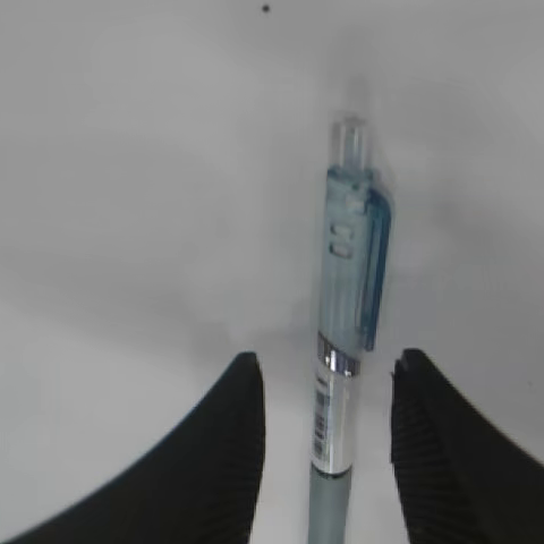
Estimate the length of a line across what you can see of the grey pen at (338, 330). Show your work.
Actual size ~ 1.5 cm
Edge pixels: (318, 329), (375, 333)
Apparent size = sqrt((375 - 318)**2 + (333 - 329)**2) = 57 px
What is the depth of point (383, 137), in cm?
13.0
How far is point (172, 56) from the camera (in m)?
0.125
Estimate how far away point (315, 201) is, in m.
0.136
